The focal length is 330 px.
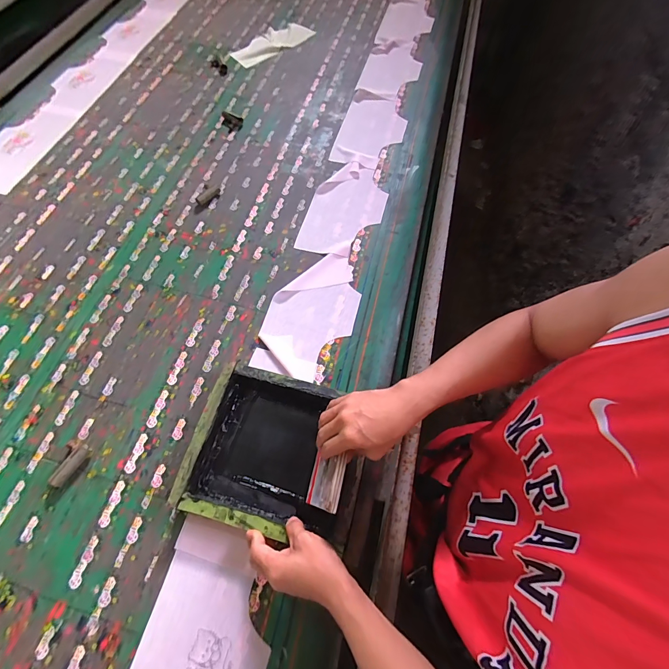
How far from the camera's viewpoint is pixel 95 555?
0.48m

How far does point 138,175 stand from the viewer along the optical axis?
81.9 cm

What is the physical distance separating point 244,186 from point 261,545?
74.5cm

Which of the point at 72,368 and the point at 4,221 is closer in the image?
the point at 72,368

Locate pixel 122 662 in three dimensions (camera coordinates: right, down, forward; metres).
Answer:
(-0.277, 0.429, 0.432)

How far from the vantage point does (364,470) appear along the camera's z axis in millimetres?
490

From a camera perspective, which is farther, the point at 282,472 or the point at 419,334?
the point at 419,334

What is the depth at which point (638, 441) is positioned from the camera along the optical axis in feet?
0.71

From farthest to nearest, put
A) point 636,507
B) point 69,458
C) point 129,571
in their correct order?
point 69,458 > point 129,571 > point 636,507

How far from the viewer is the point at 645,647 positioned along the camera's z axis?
0.572ft

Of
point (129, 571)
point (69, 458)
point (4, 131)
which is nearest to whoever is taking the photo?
point (129, 571)

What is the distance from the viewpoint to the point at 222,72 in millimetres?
1009

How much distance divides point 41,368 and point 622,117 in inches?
61.44

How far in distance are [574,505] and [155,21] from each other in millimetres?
1707

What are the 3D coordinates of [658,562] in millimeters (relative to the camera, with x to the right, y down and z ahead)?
(182, 128, 185)

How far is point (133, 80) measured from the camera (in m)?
1.00

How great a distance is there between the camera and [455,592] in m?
0.38

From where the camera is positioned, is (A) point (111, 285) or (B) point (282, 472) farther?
(A) point (111, 285)

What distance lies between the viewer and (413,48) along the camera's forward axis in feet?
3.41

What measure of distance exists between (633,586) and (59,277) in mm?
939

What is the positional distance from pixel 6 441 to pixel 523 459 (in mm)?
772

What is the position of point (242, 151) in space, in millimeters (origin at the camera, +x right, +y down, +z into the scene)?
(-240, -475, 858)

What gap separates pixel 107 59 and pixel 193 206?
763 mm
